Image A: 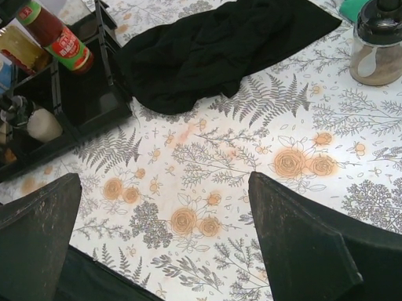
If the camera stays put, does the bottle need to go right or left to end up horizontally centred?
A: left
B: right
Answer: A
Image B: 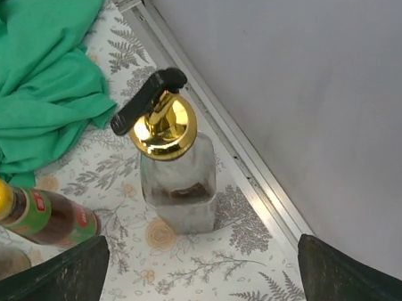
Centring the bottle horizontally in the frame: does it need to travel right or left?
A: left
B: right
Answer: B
